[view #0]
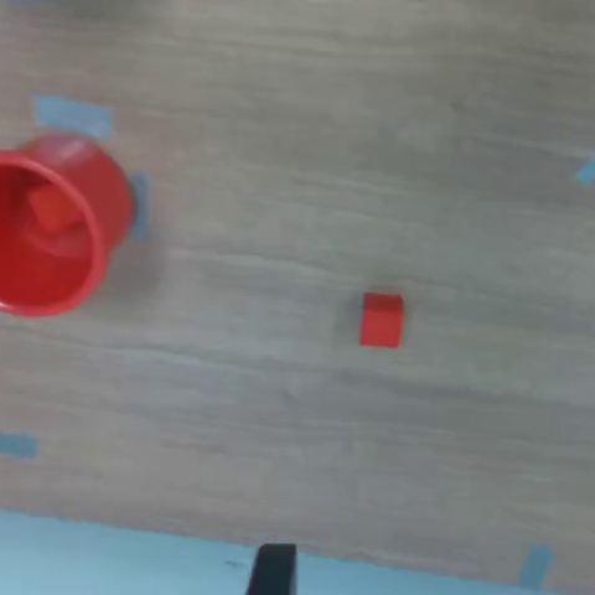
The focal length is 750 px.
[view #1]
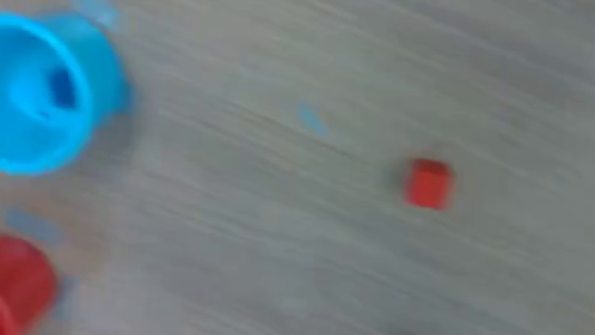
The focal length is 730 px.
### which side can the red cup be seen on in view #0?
left

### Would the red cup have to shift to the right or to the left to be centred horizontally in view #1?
right

